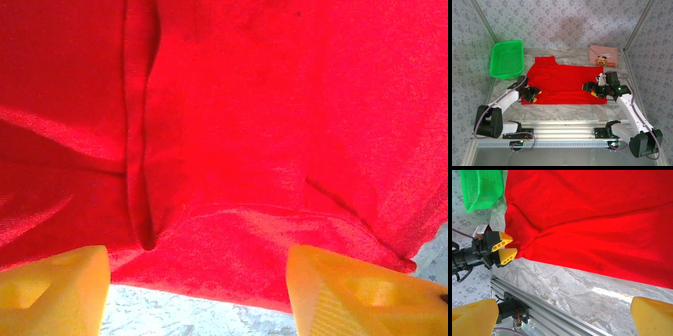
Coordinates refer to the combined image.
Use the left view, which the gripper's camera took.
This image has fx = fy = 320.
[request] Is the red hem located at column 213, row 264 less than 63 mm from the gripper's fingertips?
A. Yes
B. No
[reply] B
